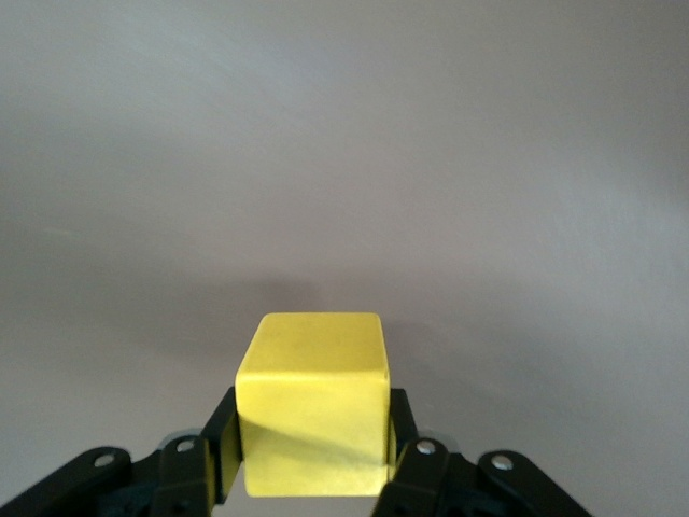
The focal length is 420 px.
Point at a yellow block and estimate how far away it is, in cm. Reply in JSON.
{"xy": [312, 385], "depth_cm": 12.9}
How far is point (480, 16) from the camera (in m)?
0.203
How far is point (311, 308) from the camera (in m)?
0.229
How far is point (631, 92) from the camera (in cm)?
20.7
